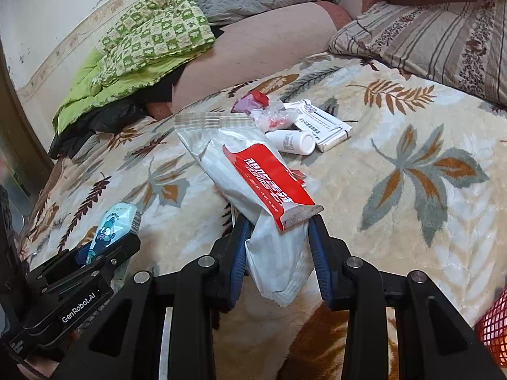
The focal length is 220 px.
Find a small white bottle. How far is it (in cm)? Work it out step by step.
Location: (290, 141)
Edges: (288, 152), (291, 130)
Apparent size = √((291 - 288)² + (152 - 130)²) = 22 px
True size ≈ 2.8 cm
Distance from the camera = focal length · true size / apparent size = 220 · 2.8 / 22 = 28.0 cm
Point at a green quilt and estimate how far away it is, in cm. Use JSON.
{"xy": [164, 31], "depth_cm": 53.2}
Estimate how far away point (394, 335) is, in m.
0.094
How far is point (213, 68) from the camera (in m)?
0.611
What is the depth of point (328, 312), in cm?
12.7
